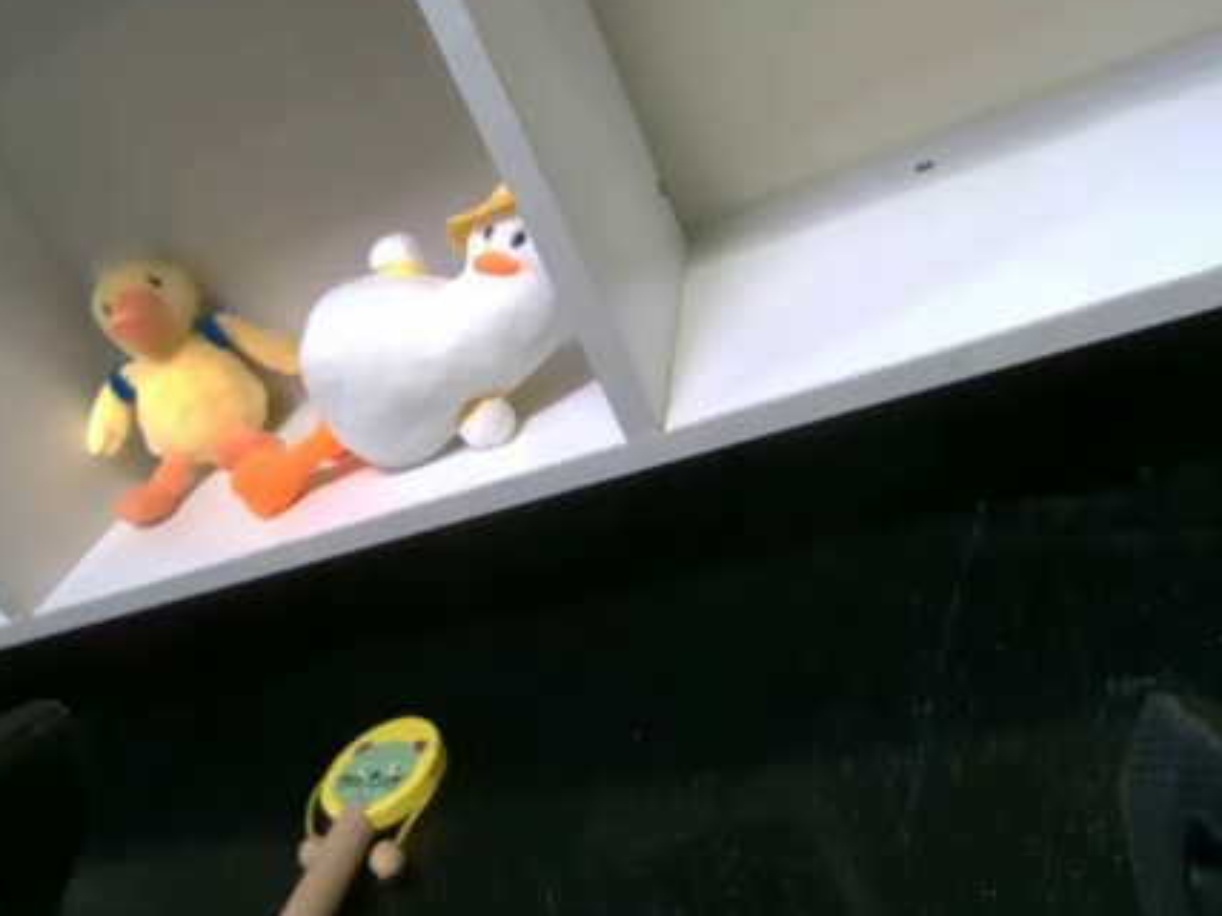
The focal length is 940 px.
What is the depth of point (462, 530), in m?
0.50
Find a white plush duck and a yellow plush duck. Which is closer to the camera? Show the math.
White plush duck: at (427, 344), depth ~ 34.1 cm
Yellow plush duck: at (184, 379), depth ~ 45.7 cm
Comparison: 34.1 < 45.7
Answer: white plush duck
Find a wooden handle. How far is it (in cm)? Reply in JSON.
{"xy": [324, 880], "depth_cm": 31.4}
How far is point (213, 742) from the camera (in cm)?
44.4
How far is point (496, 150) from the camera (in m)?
0.27
